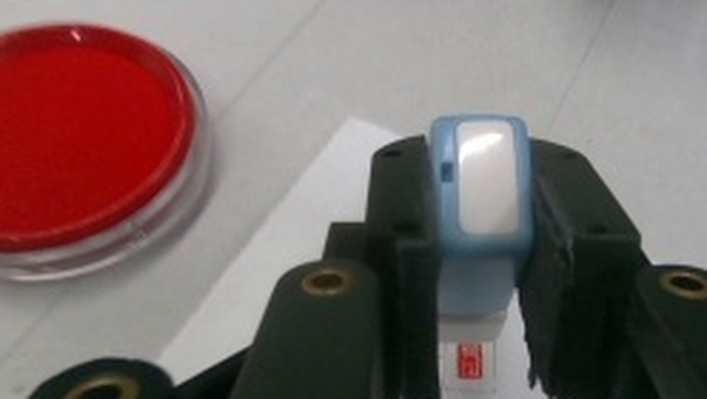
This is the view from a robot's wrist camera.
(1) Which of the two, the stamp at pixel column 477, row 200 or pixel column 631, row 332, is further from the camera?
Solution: The stamp at pixel column 477, row 200 is further.
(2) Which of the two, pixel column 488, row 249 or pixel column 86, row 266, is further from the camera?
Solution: Pixel column 86, row 266 is further.
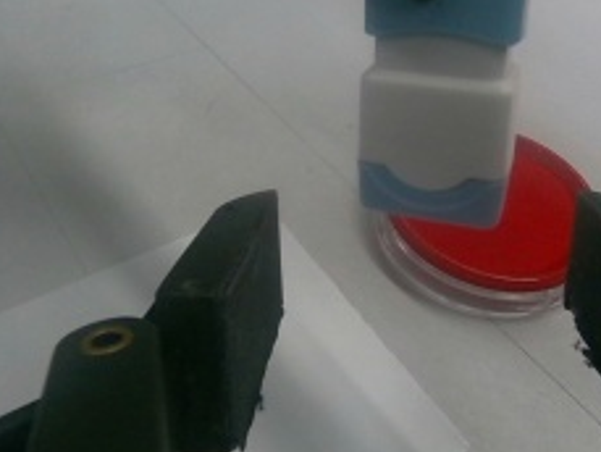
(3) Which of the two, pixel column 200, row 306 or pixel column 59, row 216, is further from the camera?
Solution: Pixel column 59, row 216 is further.
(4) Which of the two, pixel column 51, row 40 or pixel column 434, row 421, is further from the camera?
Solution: Pixel column 51, row 40 is further.
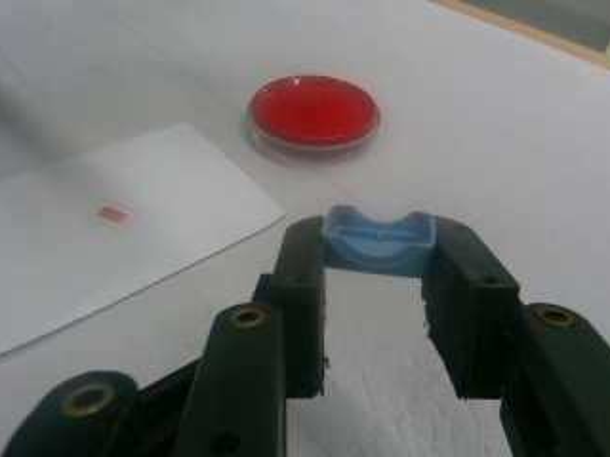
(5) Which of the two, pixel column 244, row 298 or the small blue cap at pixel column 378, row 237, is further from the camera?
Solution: Pixel column 244, row 298 is further.
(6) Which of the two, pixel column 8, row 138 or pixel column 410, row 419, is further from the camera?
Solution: Pixel column 8, row 138 is further.
